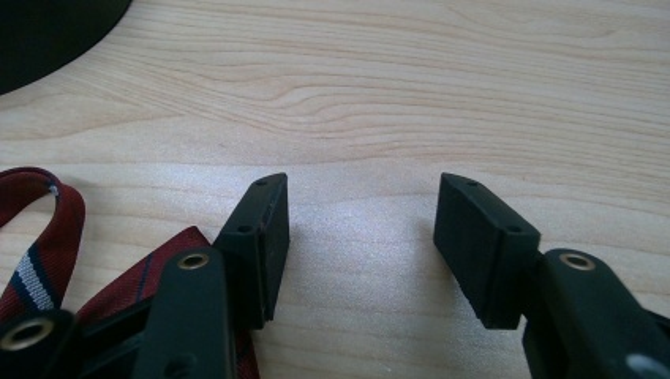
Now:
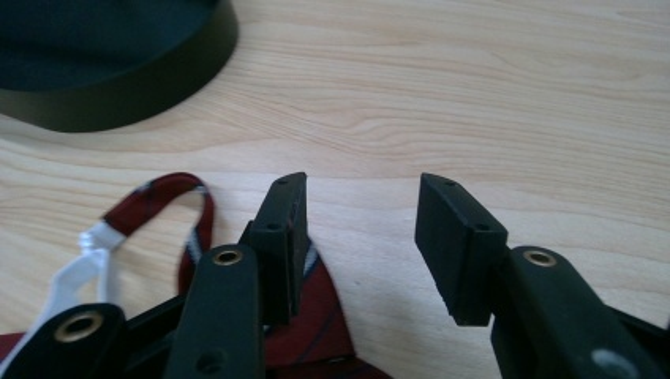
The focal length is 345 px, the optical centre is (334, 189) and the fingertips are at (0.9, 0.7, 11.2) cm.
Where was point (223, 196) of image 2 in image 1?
[101, 197]
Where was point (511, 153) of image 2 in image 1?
[473, 126]
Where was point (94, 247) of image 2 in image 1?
out of view
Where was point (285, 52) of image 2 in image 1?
[195, 8]
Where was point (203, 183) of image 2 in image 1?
[57, 182]
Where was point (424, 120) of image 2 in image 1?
[367, 88]
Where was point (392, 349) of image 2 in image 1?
out of view
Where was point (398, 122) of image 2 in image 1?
[336, 91]
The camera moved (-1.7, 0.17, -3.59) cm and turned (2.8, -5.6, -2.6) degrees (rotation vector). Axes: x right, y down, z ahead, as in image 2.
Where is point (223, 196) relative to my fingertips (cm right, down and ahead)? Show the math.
Same point in image 1: (101, 197)
Lens distortion: small
With the camera's turn undone = (101, 197) rotated by (-2.8, 5.6, 2.6) degrees = (146, 204)
Parallax in x = 146 − 223 = -77 px
Pixels from centre = 146 − 334 = -188 px
Depth = (focal length × move right − pixels from centre × move ahead) ÷ parallax = (345 × (-1.7) − (-188) × (-3.59)) ÷ (-77) = (-586.5 − 674.92) ÷ (-77) = -1261.42 ÷ (-77) = 16.4 cm
Right of the camera = (x − centre x) × depth ÷ focal length = (223 − 334) × 16.4 ÷ 345 = -5.3 cm
Down from the camera = (y − centre y) × depth ÷ focal length = (196 − 189) × 16.4 ÷ 345 = 0.3 cm
Offset = (right, down, depth) − fingertips = (-5.3, 0.3, 16.4) − (0.9, 0.7, 11.2) = (-6.2, -0.4, 5.2) cm
Is that point where the fingertips would close? no
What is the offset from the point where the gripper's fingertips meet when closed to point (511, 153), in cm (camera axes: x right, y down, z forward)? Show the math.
Same point in image 1: (473, 126)
Lens distortion: small
With the camera's turn undone = (473, 126) rotated by (-2.8, 5.6, 2.6) degrees = (515, 148)
Parallax in y = 148 − 153 = -5 px, too small to triangulate
Depth ≈ 16.4 cm
Right of the camera = (x − centre x) × depth ÷ focal length = (511 − 334) × 16.4 ÷ 345 = 8.4 cm
Down from the camera = (y − centre y) × depth ÷ focal length = (153 − 189) × 16.4 ÷ 345 = -1.7 cm
Offset = (right, down, depth) − fingertips = (8.4, -1.7, 16.4) − (0.9, 0.7, 11.2) = (7.5, -2.4, 5.2) cm
Is that point where the fingertips would close? no
